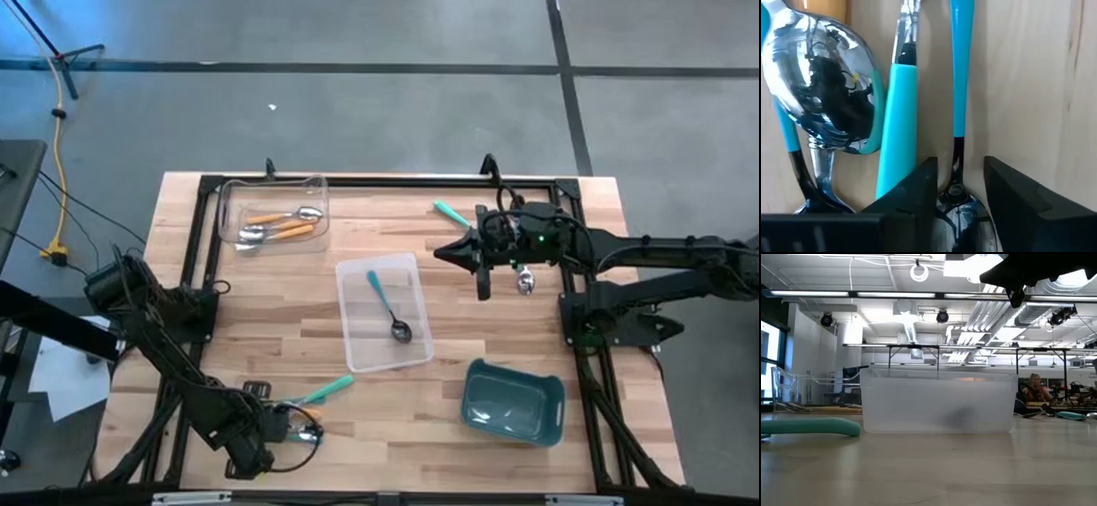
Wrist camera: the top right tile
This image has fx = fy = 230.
the blue-handled spoon at [959, 83] offset from gripper (L/R): Left: 0.3 cm.
Tool tip up/down in camera frame to the blue-handled spoon at [959, 83]: Up.
